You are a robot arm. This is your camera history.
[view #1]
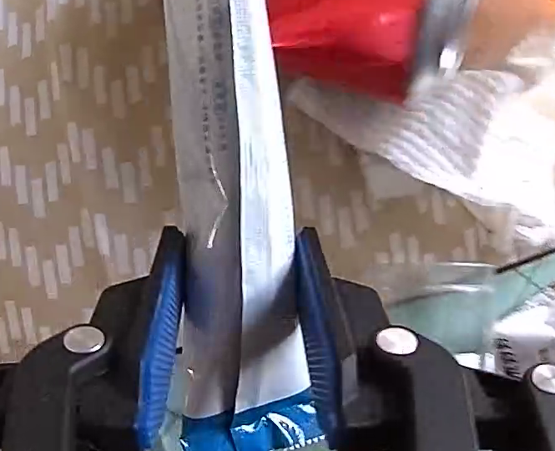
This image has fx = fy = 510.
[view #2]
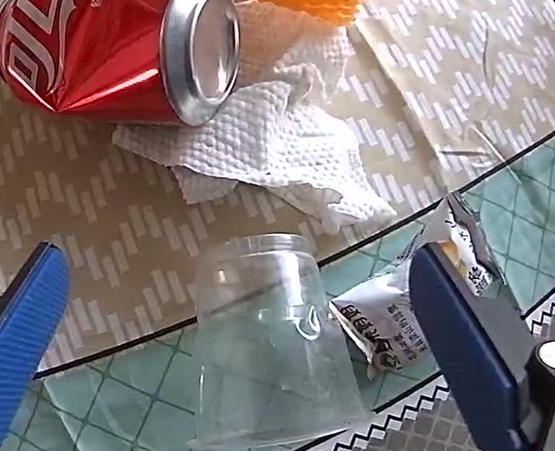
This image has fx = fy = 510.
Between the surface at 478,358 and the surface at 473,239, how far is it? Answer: approximately 6.5 inches
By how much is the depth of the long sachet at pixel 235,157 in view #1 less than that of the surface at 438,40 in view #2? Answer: 7.5 inches
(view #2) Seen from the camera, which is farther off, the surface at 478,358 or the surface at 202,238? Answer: the surface at 202,238
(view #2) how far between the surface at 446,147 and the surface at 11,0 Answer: approximately 9.6 inches
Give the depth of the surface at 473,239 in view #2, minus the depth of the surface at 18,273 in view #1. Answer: 1.9 inches
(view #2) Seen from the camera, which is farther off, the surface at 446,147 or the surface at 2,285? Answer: the surface at 446,147
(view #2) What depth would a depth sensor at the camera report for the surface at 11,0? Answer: approximately 7.8 inches
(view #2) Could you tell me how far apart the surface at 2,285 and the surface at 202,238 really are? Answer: approximately 4.1 inches
